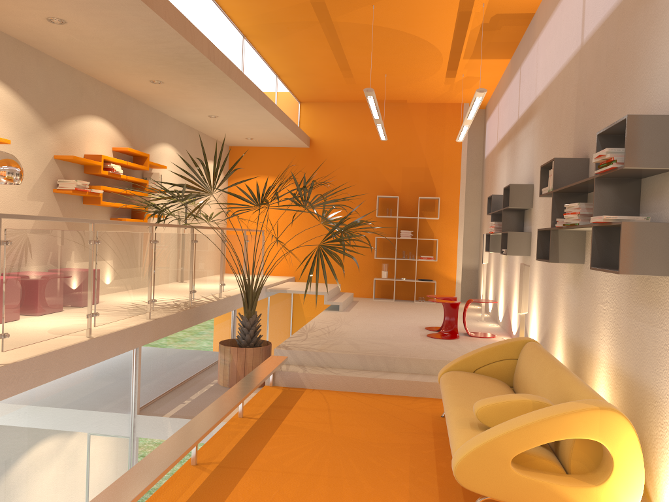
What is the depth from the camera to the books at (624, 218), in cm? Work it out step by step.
Edges: (590, 218), (650, 218)
Actual size across the view ≈ 31.8 cm
Apparent size = 650 − 590 = 60 px
Focal length ≈ 580 px
Depth = focal length × actual size / apparent size = 580 × 31.8 / 60 = 307.4 cm
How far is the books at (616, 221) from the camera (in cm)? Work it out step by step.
Edges: (590, 220), (650, 220)
Actual size across the view ≈ 31.9 cm
Apparent size = 650 − 590 = 60 px
Depth = focal length × actual size / apparent size = 580 × 31.9 / 60 = 308.4 cm
